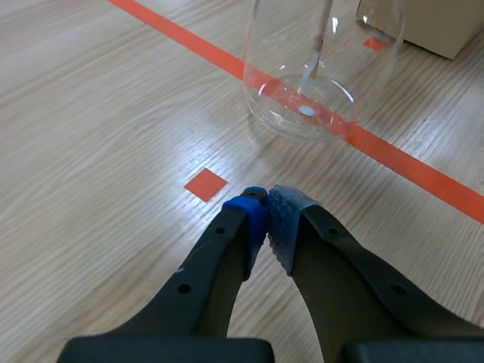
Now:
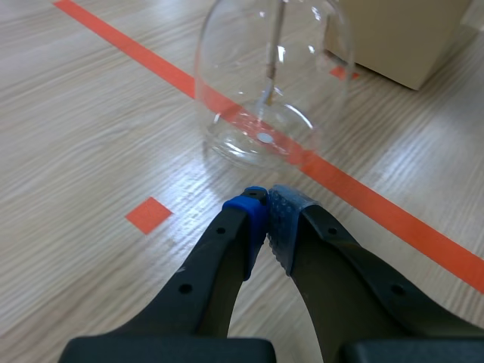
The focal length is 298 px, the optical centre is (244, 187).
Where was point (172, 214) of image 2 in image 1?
[227, 183]
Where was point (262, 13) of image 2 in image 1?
out of view
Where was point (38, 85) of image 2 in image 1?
[82, 66]
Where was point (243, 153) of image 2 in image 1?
[287, 125]
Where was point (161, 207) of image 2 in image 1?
[216, 177]
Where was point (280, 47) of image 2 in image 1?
[334, 18]
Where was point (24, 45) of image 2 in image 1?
[62, 27]
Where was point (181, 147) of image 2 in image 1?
[227, 121]
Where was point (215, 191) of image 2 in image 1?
[265, 161]
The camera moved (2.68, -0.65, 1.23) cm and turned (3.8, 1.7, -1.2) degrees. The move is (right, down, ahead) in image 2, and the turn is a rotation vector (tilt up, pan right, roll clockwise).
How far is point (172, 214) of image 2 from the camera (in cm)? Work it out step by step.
Match in image 1: (227, 183)
Lens distortion: small
Corrected for the turn = (227, 183) rotated by (-3.8, -1.7, 1.2) degrees = (218, 202)
Disparity in x = 218 - 172 = 46 px
Pixels from centre = 218 - 244 = -26 px
Depth = (focal length * move right - pixels from centre * move ahead) / disparity = (298 * 2.68 - (-26) * 1.23) / 46 = (798.64 - (-31.98)) / 46 = 830.62 / 46 = 18.1 cm
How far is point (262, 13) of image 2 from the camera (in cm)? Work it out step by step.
Match in image 1: out of view, so can't triangulate
Estimated depth ≈ 13.7 cm
